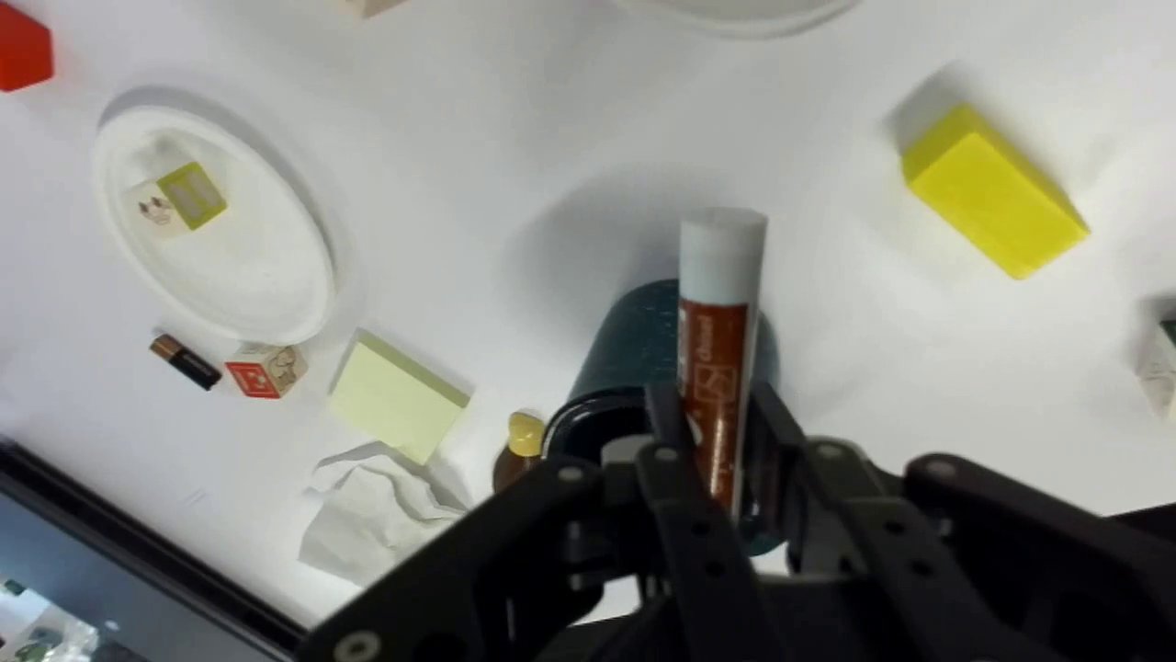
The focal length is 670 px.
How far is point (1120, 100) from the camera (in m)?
0.24
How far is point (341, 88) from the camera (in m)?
0.32
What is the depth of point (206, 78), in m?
0.33
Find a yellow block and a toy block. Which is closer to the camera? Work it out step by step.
Yellow block: at (998, 197), depth ≈ 24.1 cm
Toy block: at (191, 197), depth ≈ 36.5 cm
Depths: 24.1 < 36.5
Closer to the camera: yellow block
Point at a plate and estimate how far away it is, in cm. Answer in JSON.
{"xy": [265, 268], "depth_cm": 40.6}
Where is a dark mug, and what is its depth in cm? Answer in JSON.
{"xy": [635, 345], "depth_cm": 28.5}
